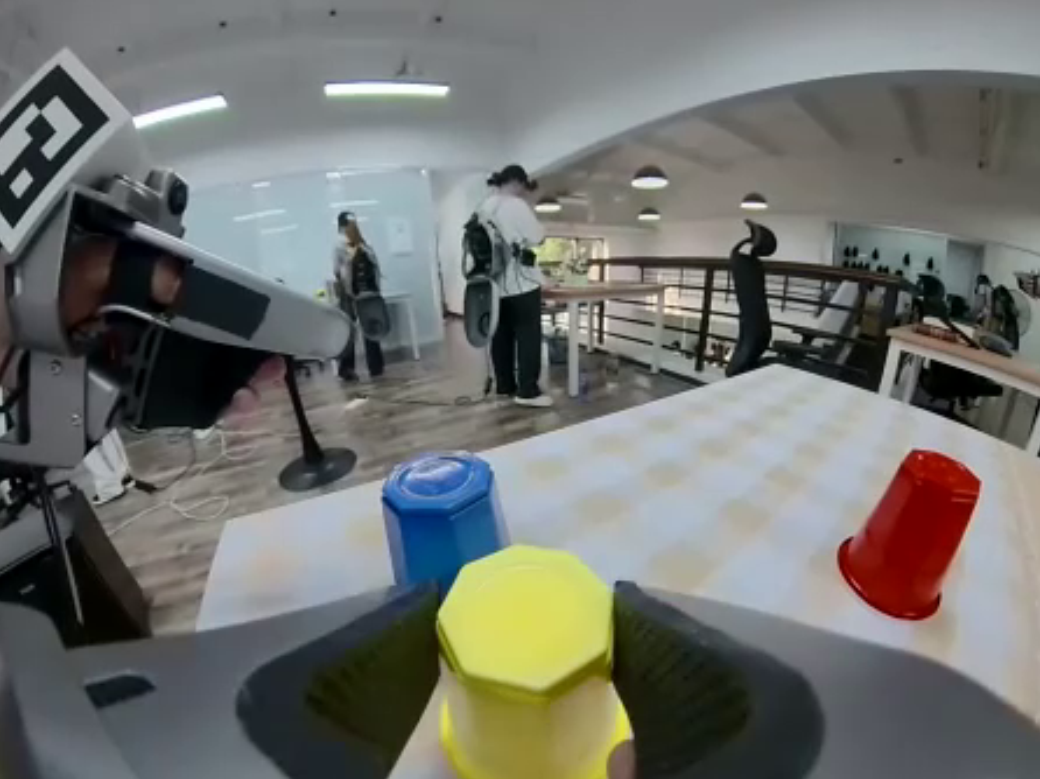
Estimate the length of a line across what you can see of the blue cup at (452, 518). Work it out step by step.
True size: about 4.6 cm
Edge pixels: (388, 531), (500, 510)
Size in the image = sqrt((500 - 388)^2 + (531 - 510)^2) = 114 px
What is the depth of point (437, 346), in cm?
437.9
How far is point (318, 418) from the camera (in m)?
2.369
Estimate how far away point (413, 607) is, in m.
0.081
